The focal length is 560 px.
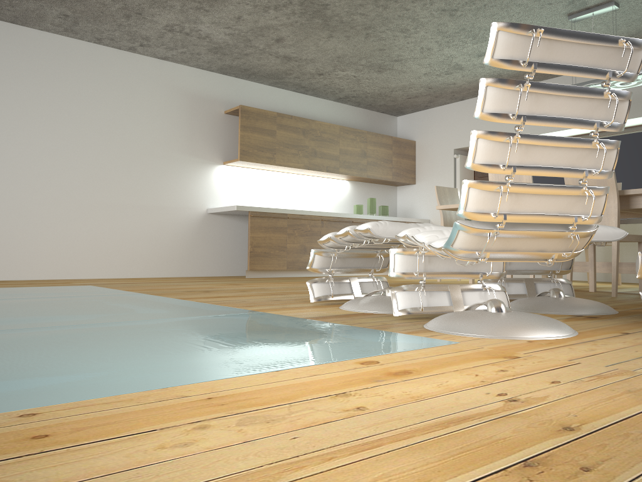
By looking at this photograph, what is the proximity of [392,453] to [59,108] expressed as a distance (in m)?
5.71

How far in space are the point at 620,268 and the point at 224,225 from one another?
423cm

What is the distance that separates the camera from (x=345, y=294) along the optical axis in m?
3.05

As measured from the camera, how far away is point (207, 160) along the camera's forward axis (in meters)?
6.60

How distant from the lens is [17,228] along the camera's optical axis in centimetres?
529

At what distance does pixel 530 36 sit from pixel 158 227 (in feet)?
17.0

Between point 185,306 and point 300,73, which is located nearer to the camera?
point 185,306

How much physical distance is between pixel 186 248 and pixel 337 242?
3.89m

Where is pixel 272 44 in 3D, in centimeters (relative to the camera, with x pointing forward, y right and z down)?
(580, -51, -187)

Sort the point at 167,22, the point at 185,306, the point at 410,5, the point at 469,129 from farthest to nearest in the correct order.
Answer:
the point at 469,129, the point at 167,22, the point at 410,5, the point at 185,306

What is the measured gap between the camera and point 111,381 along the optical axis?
1.17 metres

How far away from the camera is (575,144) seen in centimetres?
181

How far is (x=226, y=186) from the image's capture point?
6746mm

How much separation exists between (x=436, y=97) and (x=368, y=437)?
24.0 ft

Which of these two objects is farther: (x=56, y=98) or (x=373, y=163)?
(x=373, y=163)

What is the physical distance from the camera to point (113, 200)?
19.3ft

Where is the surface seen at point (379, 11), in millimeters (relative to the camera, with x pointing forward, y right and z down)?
(4981, 525, -1905)

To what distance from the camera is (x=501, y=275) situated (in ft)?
8.24

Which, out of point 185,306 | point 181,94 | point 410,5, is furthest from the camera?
point 181,94

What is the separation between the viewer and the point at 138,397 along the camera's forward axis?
1042 millimetres

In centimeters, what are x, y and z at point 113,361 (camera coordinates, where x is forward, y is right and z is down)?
(138, -51, 34)

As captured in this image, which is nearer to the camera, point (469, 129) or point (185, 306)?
point (185, 306)

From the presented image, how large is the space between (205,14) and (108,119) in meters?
1.65
